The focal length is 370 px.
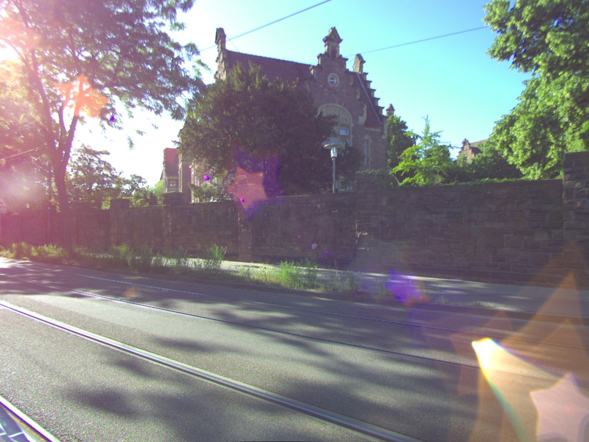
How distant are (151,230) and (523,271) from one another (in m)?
14.5

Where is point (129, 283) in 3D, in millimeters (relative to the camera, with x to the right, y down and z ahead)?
(-4616, 1703, 10070)

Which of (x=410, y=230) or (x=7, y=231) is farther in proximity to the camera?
(x=7, y=231)

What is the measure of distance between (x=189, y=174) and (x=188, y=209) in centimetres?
5417

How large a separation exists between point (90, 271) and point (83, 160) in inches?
1447

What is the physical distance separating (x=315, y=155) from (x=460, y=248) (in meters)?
10.2

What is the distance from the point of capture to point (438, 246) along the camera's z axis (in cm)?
953

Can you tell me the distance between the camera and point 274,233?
1267cm

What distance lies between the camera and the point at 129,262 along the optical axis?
11492 millimetres

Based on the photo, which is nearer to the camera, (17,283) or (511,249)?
(511,249)

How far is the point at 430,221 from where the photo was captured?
9637 millimetres

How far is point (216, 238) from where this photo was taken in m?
14.3

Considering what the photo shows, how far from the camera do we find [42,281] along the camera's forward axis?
10428 millimetres

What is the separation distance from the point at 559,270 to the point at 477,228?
1763 millimetres

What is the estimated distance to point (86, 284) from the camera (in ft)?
32.5

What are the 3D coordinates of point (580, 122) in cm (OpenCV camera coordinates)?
(1239, -414, 1651)

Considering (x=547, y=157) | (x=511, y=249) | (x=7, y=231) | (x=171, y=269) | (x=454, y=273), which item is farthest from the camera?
(x=7, y=231)

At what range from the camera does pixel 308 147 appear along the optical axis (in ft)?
58.3

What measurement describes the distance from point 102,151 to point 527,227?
151ft

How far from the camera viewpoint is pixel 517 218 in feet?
28.0

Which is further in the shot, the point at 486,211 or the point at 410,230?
the point at 410,230

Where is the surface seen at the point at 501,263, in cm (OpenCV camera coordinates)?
(477, 94, 872)

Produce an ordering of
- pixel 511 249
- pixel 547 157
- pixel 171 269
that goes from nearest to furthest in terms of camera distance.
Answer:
pixel 511 249 < pixel 171 269 < pixel 547 157
